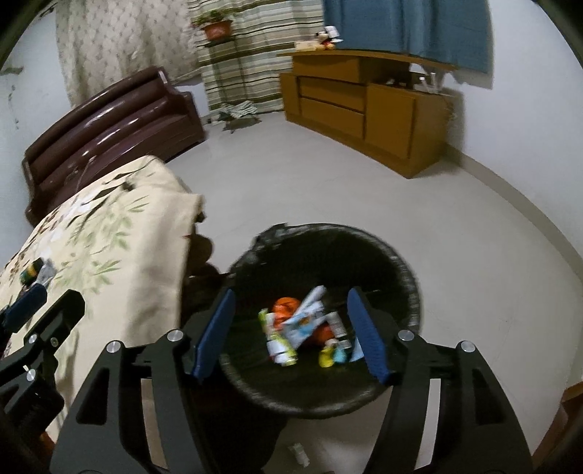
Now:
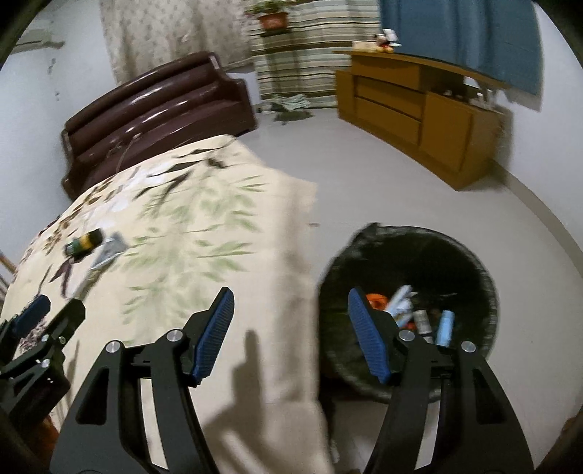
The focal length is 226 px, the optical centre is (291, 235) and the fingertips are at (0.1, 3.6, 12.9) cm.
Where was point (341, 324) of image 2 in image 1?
[251, 331]
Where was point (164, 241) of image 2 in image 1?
[77, 264]
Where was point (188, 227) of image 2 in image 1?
[91, 250]
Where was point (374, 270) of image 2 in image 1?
[281, 273]
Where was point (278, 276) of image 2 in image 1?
[133, 288]
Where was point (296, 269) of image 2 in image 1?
[159, 280]
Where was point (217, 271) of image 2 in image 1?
[97, 285]
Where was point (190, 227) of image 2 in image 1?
[92, 250]
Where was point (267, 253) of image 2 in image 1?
[129, 268]
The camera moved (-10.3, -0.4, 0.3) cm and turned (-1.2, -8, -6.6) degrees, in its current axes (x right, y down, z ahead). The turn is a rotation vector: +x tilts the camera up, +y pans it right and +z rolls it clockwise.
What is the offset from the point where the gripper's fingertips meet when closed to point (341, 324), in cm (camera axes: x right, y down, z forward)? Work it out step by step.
Same point in image 1: (251, 331)
Lens distortion: too large to triangulate
Estimated depth ≈ 27.6 cm
Right of the camera ≈ 6.5 cm
Down from the camera ≈ 11.7 cm
From the fingertips = (right, down, depth) − fingertips = (6.5, 11.7, 27.6) − (0.1, 3.6, 12.9) = (6.4, 8.1, 14.7) cm
Would the fingertips close on that exact spot? no
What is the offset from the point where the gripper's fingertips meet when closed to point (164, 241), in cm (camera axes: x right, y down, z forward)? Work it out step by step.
Same point in image 1: (77, 264)
Lens distortion: too large to triangulate
Estimated depth ≈ 20.5 cm
Right of the camera ≈ -13.1 cm
Down from the camera ≈ 0.7 cm
From the fingertips = (right, down, depth) − fingertips = (-13.1, 0.7, 20.5) − (0.1, 3.6, 12.9) = (-13.2, -2.9, 7.6) cm
Would the fingertips close on that exact spot? no
